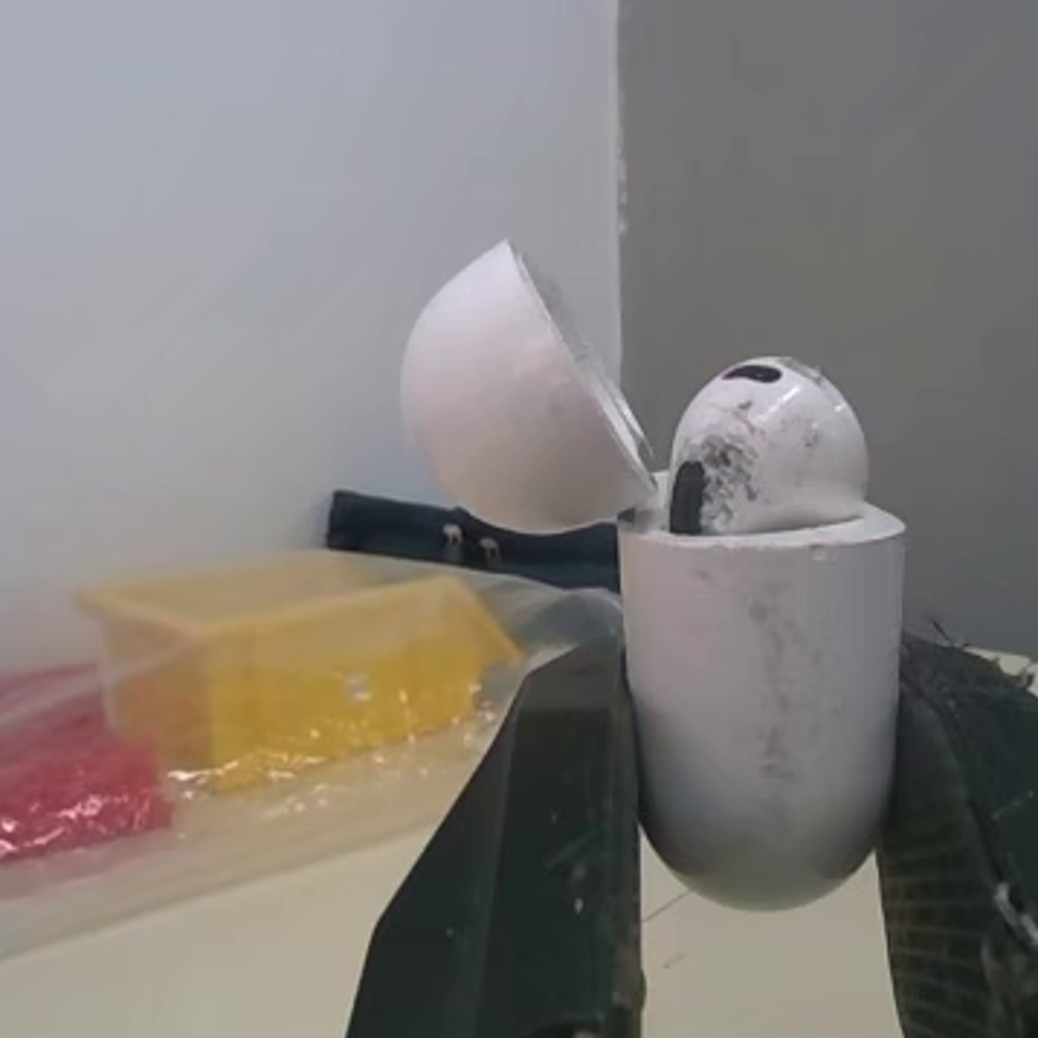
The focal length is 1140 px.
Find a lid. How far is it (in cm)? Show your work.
Pixel: (534, 445)
Opposite edges: (436, 296), (587, 523)
Size in pixels = √((587 − 436)² + (523 − 296)²) = 273 px
Real size ≈ 2.0 cm
Depth = focal length × real size ÷ size in pixels = 1140 × 2.0 ÷ 273 = 8.4 cm
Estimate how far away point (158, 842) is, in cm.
41.2
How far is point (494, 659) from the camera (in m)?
0.56
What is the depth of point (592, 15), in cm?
88.6
